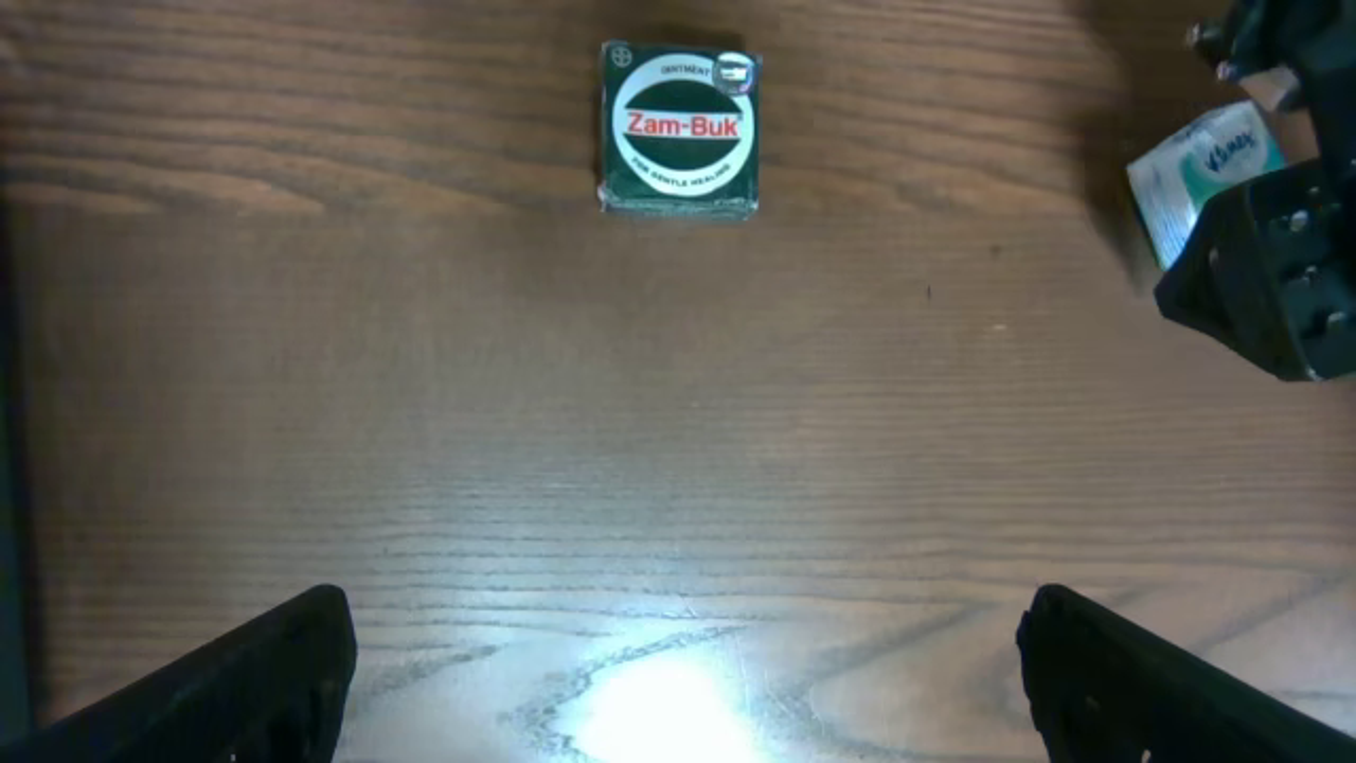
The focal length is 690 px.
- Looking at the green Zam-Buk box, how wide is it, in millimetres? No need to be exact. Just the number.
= 61
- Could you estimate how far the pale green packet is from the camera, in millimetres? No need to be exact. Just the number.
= 286
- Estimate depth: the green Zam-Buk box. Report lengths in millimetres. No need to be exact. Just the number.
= 269
